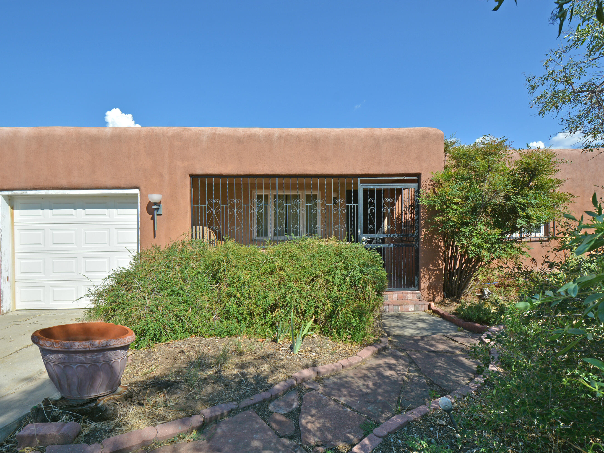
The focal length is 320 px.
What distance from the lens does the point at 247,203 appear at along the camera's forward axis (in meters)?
8.35

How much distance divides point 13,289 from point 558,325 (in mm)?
8752

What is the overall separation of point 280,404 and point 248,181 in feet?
18.4

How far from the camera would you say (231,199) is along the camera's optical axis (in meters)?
8.10

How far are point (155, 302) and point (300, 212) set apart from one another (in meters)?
4.38

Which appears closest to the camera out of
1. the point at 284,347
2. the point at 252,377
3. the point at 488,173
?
the point at 252,377

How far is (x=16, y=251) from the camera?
6437 millimetres

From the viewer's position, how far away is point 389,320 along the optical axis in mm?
5998

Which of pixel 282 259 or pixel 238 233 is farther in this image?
pixel 238 233

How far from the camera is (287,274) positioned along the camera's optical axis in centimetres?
462

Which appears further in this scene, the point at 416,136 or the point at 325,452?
the point at 416,136

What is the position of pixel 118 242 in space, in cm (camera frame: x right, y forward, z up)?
(-388, 662, -33)

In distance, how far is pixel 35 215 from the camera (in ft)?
21.3

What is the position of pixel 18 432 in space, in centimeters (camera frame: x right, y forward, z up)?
(-229, 251, -166)

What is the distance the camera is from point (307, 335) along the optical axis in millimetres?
4629

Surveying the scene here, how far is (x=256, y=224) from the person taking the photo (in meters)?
8.03

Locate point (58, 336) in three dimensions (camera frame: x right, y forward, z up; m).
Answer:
(-2.43, 3.11, -1.10)

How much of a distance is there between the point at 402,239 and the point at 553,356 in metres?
5.53

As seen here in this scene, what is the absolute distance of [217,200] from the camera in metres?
7.50

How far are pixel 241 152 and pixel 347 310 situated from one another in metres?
3.98

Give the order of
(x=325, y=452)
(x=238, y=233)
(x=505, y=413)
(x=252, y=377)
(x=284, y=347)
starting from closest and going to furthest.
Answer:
(x=505, y=413) < (x=325, y=452) < (x=252, y=377) < (x=284, y=347) < (x=238, y=233)

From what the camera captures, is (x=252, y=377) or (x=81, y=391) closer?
(x=81, y=391)

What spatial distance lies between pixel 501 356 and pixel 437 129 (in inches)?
221
